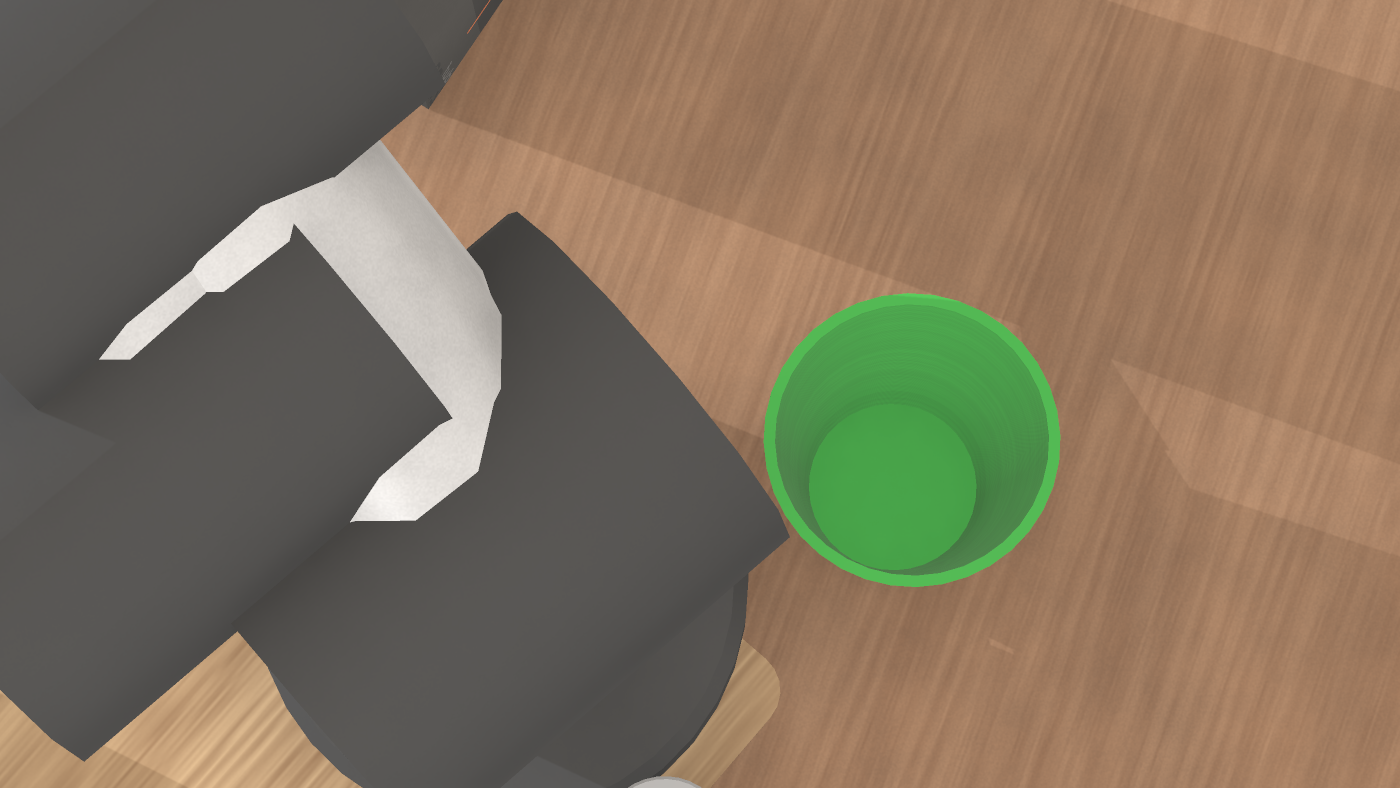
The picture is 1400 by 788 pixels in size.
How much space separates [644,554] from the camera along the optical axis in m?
0.810

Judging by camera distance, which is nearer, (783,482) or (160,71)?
(160,71)

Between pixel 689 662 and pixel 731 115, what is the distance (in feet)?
0.554

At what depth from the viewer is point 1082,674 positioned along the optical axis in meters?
1.002

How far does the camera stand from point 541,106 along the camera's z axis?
3.376 ft

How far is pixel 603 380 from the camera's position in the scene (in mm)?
802

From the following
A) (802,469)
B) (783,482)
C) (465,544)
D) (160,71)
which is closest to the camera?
(160,71)

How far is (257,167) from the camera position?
74.3cm

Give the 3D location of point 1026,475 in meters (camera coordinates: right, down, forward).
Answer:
(0.088, 0.022, 0.936)

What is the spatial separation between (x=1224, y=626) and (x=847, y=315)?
0.167 m

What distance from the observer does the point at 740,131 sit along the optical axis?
1028 millimetres

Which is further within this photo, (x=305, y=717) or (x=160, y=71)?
(x=305, y=717)

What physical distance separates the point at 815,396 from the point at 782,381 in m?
0.048

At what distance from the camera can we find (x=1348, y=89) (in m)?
1.029

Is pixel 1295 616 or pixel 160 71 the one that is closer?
pixel 160 71

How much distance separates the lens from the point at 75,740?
78.2 centimetres

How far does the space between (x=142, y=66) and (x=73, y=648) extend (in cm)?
13.2

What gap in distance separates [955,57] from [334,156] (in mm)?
316

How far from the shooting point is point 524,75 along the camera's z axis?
1.030 metres

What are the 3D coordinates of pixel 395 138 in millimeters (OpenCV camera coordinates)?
(-90, -75, 1028)

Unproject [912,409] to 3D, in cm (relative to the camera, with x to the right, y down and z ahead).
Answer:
(6.2, 0.4, 101.1)

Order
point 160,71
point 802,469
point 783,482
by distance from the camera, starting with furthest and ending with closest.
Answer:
point 802,469
point 783,482
point 160,71

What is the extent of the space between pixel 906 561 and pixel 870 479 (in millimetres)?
26
